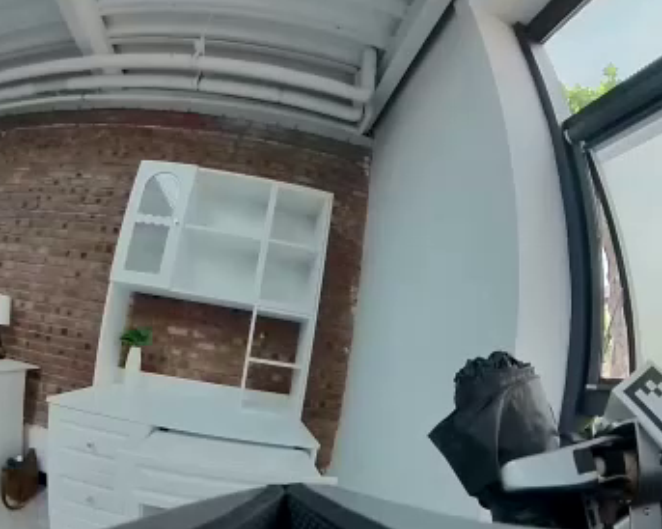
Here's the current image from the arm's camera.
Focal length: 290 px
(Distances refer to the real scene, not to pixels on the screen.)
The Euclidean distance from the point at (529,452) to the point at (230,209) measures 175 cm.
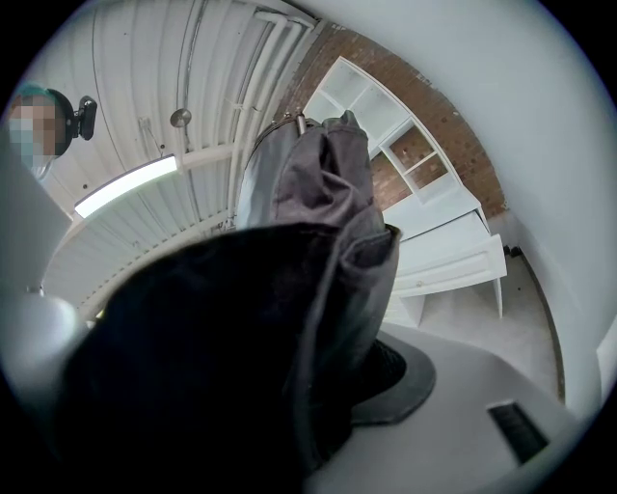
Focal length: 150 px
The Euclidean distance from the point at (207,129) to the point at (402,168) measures 227 cm.
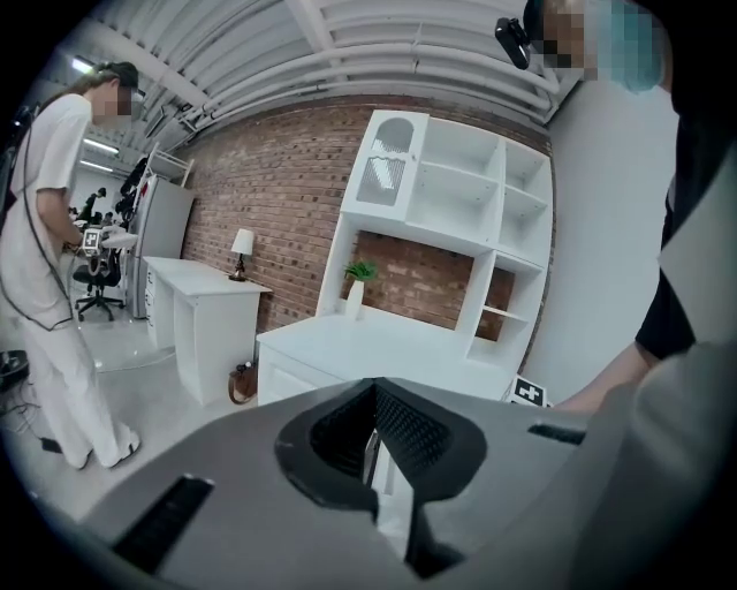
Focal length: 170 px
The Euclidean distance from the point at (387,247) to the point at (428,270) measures 29 cm.
